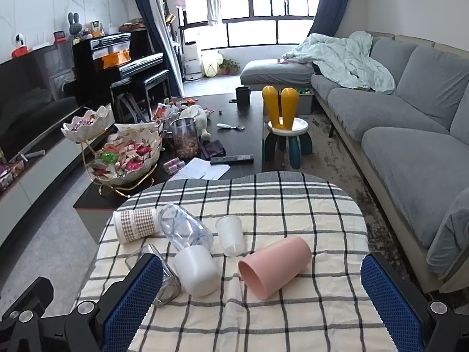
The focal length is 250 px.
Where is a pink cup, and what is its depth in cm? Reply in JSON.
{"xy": [275, 267], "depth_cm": 35.0}
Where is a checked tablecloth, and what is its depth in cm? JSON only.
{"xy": [258, 343], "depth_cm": 30.6}
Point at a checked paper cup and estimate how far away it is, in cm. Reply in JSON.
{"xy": [136, 225], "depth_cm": 44.5}
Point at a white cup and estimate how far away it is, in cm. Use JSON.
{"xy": [196, 271], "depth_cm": 35.4}
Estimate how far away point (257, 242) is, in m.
0.464
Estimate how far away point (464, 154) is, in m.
0.863
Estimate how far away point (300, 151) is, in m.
1.546
